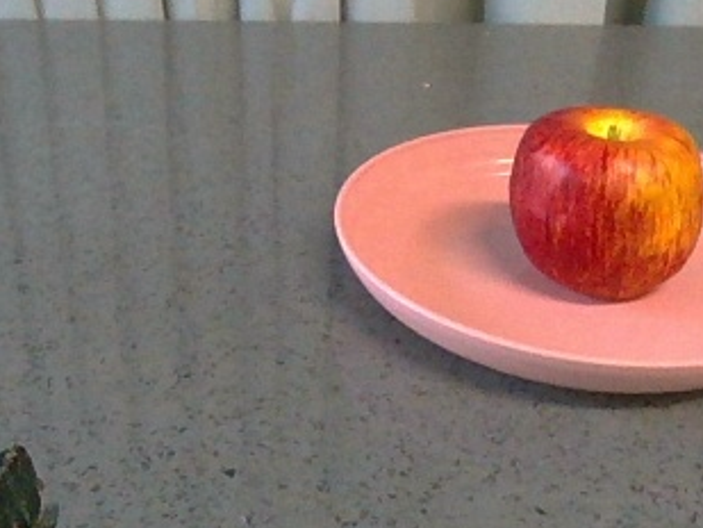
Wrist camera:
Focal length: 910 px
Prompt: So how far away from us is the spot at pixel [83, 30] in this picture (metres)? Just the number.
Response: 0.677

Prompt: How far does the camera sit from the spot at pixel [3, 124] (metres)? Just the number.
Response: 0.513

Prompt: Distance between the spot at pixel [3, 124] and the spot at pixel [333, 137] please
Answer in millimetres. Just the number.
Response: 189

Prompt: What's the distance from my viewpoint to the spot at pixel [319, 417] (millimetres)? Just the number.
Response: 292

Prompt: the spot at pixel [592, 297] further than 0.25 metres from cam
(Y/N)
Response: Y

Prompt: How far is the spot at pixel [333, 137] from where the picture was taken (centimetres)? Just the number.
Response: 50.6

